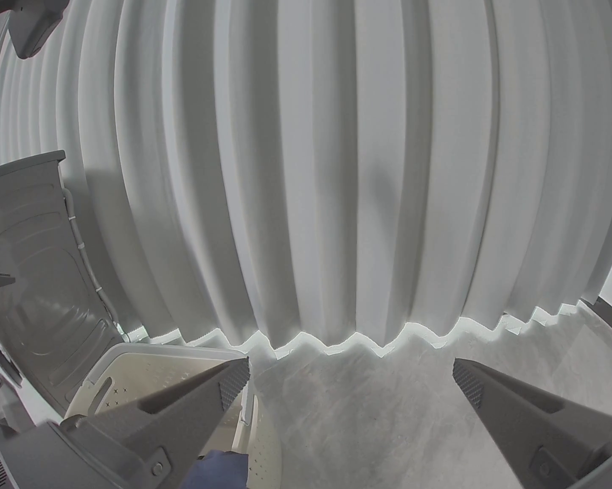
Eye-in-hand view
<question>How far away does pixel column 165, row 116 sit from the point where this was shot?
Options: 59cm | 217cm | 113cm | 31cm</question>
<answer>59cm</answer>
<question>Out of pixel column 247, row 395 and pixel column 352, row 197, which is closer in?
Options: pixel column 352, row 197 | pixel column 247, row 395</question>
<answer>pixel column 247, row 395</answer>
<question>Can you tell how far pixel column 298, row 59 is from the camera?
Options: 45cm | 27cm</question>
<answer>45cm</answer>
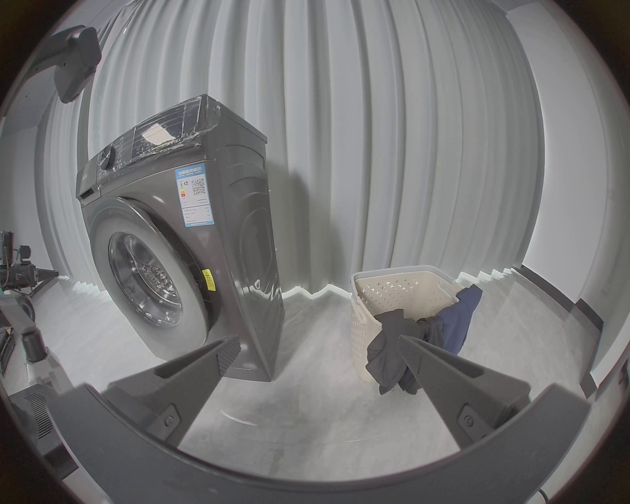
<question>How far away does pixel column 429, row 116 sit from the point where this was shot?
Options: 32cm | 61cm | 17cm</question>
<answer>61cm</answer>
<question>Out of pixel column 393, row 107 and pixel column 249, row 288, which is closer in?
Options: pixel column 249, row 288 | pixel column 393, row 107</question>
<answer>pixel column 249, row 288</answer>
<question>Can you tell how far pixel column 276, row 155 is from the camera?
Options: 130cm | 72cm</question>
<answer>72cm</answer>
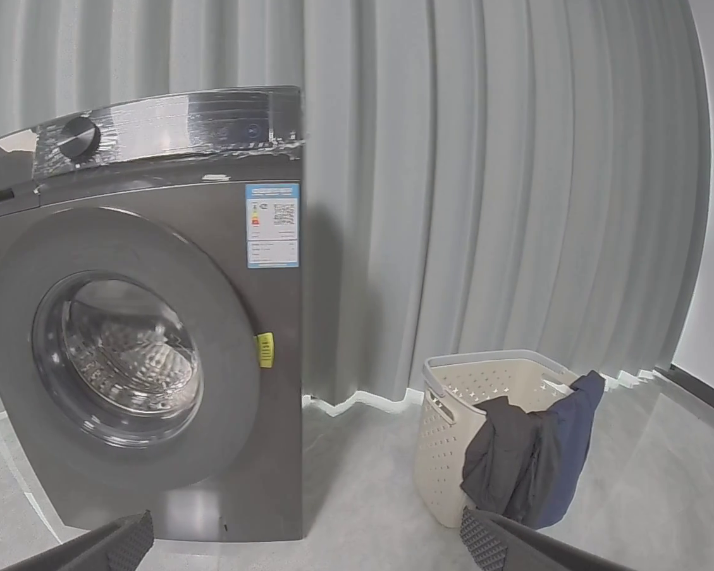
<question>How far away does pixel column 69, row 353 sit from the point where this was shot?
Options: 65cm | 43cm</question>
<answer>43cm</answer>
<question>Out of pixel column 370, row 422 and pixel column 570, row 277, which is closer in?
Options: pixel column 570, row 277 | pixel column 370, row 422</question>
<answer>pixel column 370, row 422</answer>
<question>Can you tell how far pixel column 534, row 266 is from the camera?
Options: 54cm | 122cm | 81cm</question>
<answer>122cm</answer>
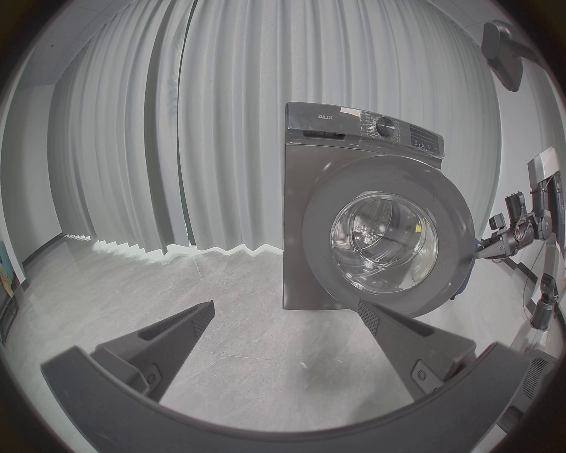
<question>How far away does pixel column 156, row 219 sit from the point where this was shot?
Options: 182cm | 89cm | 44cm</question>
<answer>89cm</answer>
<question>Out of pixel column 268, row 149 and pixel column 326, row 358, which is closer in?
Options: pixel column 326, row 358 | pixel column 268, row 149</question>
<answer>pixel column 326, row 358</answer>
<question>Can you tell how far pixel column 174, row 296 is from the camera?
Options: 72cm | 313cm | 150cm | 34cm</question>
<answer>72cm</answer>
